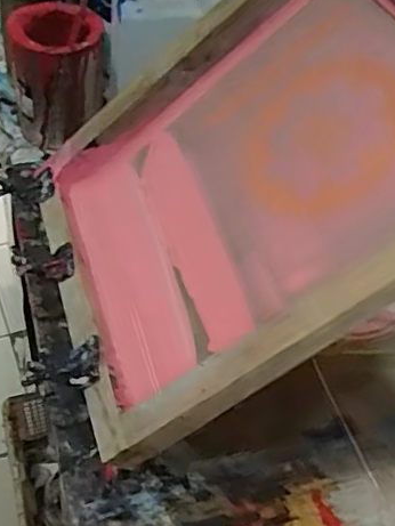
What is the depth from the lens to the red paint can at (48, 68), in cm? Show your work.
Opposite edges: (52, 1), (52, 152)
Physical size across the view ≈ 18.8 cm
Apparent size = 152 − 1 = 151 px
Focal length ≈ 660 px
Depth = focal length × physical size ÷ apparent size = 660 × 18.8 ÷ 151 = 82.2 cm
